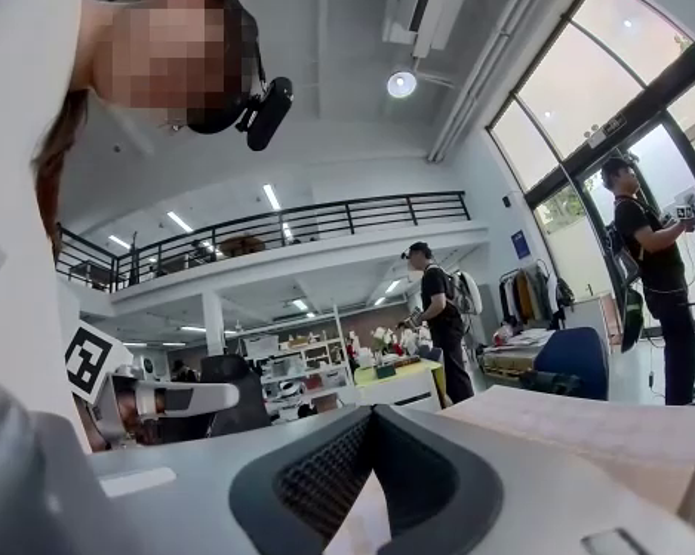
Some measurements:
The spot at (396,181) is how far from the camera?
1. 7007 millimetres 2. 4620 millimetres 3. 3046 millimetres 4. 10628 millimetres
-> 2. 4620 millimetres
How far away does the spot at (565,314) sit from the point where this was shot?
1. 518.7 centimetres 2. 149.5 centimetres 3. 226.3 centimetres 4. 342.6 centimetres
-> 3. 226.3 centimetres
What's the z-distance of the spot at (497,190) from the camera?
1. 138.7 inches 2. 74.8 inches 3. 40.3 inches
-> 1. 138.7 inches
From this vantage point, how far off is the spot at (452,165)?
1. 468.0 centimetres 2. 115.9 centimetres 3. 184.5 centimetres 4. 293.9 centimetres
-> 1. 468.0 centimetres
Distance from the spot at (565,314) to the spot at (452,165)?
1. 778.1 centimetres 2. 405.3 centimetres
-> 2. 405.3 centimetres
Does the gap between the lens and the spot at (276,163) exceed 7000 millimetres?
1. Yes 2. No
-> 2. No
